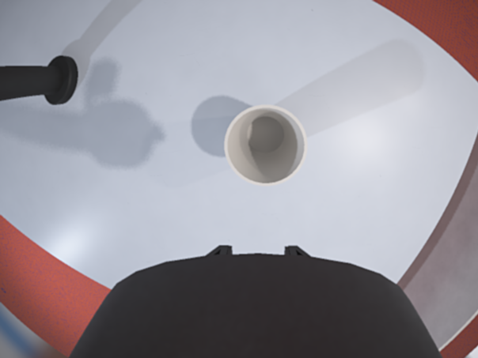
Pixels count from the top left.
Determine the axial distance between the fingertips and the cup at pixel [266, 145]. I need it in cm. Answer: 22
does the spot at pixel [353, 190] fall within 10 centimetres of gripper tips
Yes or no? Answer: No.
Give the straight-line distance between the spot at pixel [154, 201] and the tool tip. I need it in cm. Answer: 29
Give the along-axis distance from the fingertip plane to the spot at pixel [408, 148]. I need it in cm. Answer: 22
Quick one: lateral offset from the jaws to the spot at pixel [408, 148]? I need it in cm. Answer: right by 23
